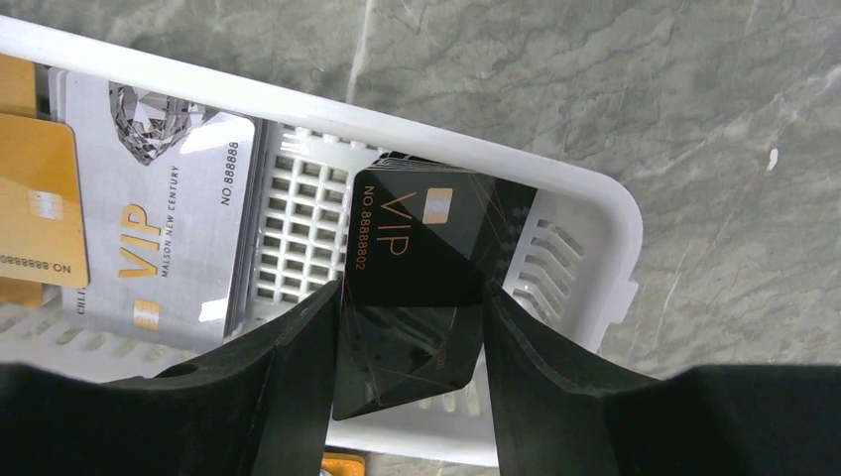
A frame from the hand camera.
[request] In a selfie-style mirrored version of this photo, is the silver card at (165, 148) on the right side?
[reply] Yes.
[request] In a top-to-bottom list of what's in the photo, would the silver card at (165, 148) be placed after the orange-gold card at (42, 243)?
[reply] No.
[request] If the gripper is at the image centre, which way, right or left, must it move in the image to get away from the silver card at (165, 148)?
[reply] Right.
